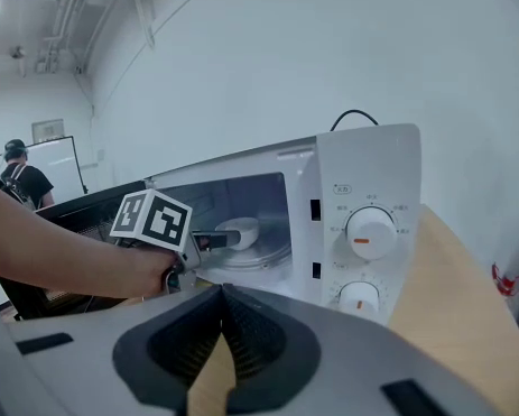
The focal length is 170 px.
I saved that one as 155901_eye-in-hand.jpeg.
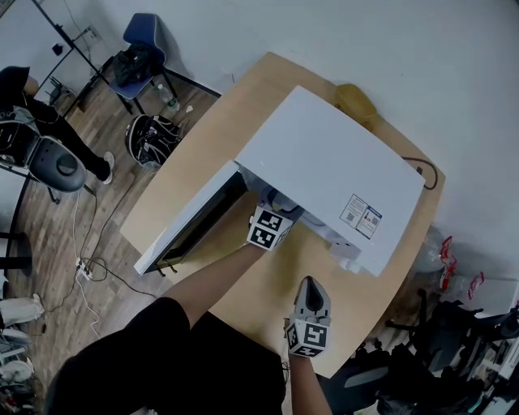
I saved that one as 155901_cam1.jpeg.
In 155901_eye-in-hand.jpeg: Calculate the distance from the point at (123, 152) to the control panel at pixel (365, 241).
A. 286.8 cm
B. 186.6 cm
B.
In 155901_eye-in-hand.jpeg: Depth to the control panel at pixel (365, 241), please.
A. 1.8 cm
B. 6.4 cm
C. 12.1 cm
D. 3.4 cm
C.
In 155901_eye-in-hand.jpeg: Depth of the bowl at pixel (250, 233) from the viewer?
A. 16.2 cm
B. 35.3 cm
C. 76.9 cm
B.
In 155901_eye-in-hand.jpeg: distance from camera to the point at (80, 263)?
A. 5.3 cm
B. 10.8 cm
B.
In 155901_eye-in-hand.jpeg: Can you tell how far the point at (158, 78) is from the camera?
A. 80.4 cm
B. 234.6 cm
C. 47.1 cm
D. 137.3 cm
A.
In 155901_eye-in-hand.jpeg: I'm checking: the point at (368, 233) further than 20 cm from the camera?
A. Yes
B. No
B.
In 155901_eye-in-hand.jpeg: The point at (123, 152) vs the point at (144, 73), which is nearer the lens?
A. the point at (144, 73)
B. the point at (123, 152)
A.
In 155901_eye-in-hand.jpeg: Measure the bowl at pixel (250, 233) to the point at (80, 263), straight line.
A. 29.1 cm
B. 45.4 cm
A.
